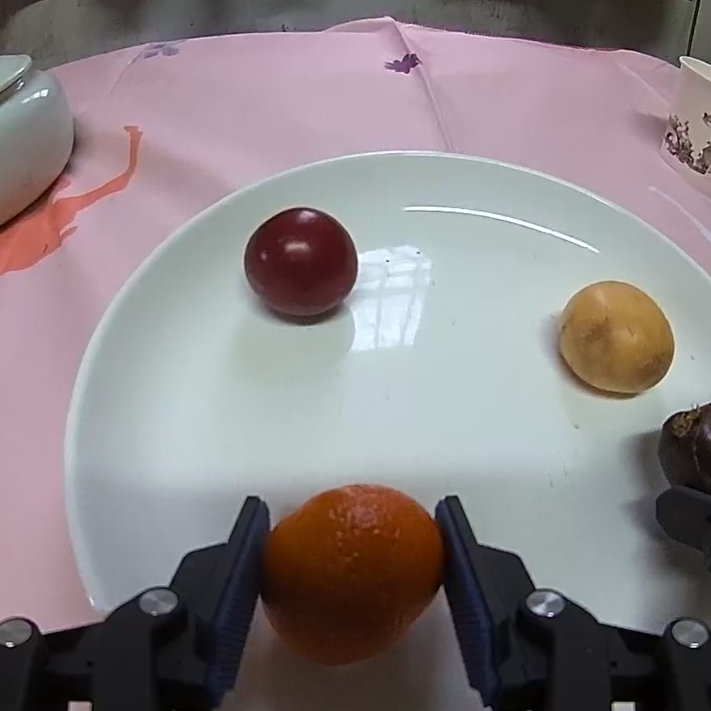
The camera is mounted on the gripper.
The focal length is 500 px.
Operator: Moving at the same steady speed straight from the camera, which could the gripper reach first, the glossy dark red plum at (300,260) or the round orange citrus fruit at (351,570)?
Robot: The round orange citrus fruit
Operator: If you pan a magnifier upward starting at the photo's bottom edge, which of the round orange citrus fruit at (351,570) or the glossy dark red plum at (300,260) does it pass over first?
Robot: The round orange citrus fruit
